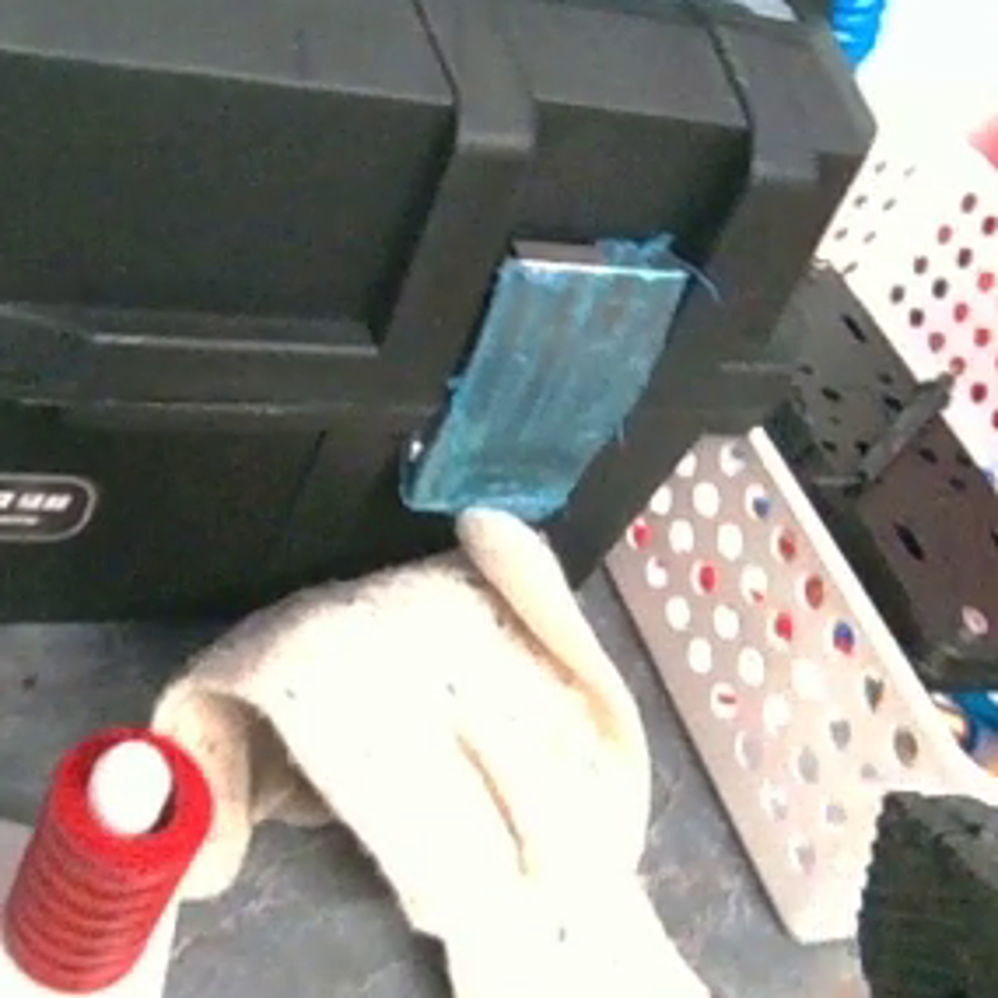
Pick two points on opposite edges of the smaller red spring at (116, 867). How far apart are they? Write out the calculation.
Actual size ≈ 2.7 cm
Edges: (39, 825), (171, 897)
Apparent size = √((171 - 39)² + (897 - 825)²) = 150 px
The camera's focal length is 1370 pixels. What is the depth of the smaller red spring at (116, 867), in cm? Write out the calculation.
Distance = focal length × actual size / apparent size = 1370 × 2.7 / 150 = 24.7 cm
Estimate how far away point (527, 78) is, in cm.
26.6
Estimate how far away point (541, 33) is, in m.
0.271
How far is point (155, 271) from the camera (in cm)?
26.5
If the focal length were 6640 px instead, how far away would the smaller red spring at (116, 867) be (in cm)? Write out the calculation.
Distance = focal length × actual size / apparent size = 6640 × 2.7 / 150 = 119.5 cm
